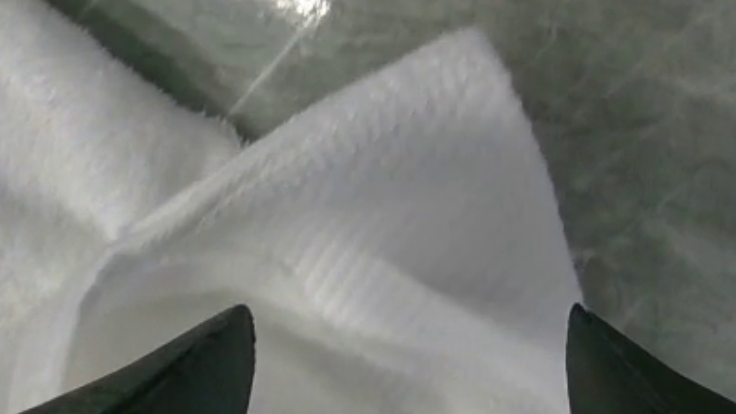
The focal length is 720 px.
Q1. Find: distance between gripper tips and the white towel at (61, 217). I need it in centimeters.
A1. 11.4 centimetres

